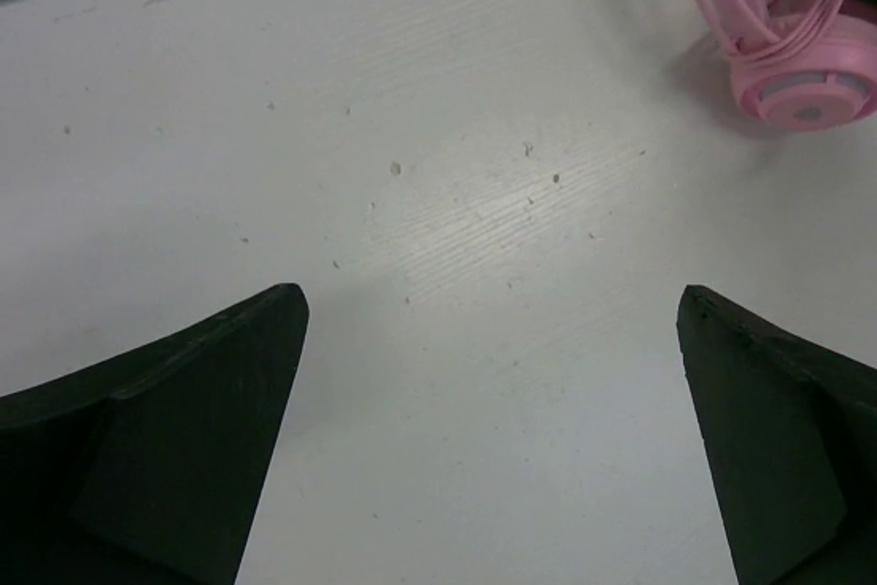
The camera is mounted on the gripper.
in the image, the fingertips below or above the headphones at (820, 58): Below
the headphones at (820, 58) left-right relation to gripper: Right
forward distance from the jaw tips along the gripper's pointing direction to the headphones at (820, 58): 24 cm
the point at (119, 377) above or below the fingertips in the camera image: Below
